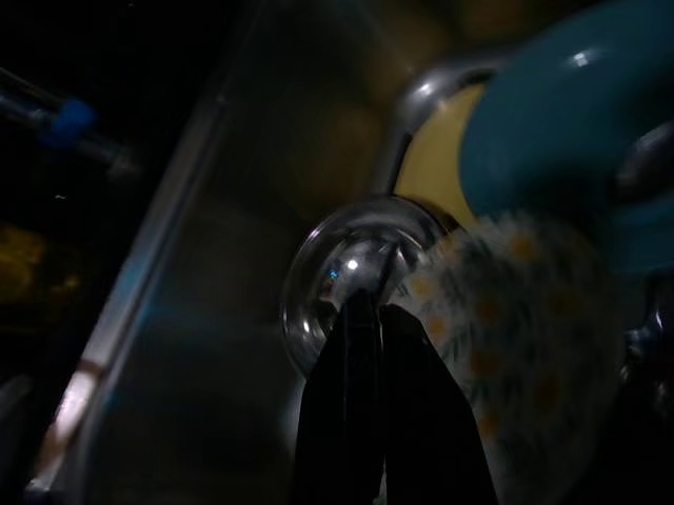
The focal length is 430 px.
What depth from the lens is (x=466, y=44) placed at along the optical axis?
16.31 inches

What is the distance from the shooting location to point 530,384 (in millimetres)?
192

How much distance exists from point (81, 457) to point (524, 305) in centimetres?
31.3

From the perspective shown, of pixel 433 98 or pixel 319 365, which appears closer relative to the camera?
pixel 319 365

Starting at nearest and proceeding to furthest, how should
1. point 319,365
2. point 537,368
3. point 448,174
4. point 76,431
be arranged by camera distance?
1. point 319,365
2. point 537,368
3. point 76,431
4. point 448,174

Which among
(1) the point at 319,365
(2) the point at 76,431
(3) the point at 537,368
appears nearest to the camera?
(1) the point at 319,365

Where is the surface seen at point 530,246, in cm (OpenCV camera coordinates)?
(9.8, -0.1, 22.1)

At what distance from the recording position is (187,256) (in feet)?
1.17

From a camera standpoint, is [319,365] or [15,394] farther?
[15,394]

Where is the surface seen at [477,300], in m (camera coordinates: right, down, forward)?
(0.067, 0.025, 0.211)

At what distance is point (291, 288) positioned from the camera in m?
0.40

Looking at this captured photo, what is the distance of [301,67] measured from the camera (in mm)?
406

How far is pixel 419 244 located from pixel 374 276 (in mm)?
51

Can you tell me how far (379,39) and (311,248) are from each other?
0.21 m

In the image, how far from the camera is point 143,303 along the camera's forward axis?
333mm

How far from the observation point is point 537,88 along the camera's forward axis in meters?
0.35

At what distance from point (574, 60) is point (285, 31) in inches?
9.54

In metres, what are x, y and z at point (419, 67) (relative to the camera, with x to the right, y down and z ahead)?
(0.082, -0.189, 0.444)

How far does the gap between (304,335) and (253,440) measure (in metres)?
0.11

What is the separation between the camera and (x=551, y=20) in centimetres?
36.5

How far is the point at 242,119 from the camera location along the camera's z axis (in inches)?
14.90

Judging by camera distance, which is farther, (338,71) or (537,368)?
(338,71)

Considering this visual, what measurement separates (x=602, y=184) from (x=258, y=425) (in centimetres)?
35.2
